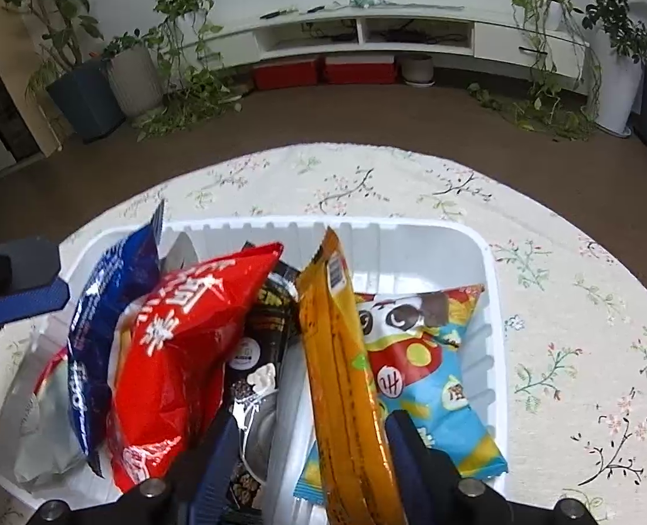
**I want the depth gap: how far behind the point at (379, 113) is the point at (129, 96) (meters)? Digits only.**
0.3

**Depth of the point at (57, 234) from the viewer (meters)? Digits only.**
1.3

**Looking at this photo, what's the depth of the point at (293, 94) (meters)? Digits only.**
1.7

**At what distance from the camera does the point at (504, 88) appear (meters)? Digits only.**
1.6

**Depth estimate for the point at (235, 73), please. In meters, please. Digits only.**
1.7

